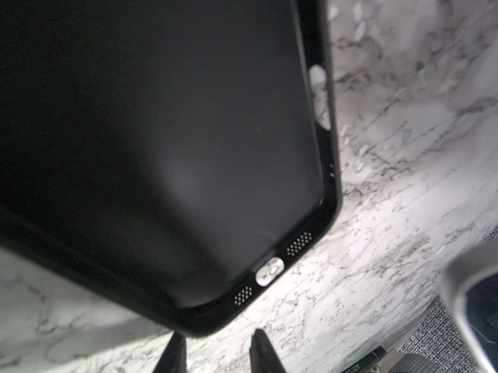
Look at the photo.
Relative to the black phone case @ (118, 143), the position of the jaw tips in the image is lower.
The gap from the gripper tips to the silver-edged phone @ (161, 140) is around 7.4 centimeters.
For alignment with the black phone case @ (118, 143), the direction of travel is left.
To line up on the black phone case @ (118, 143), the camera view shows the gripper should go up.
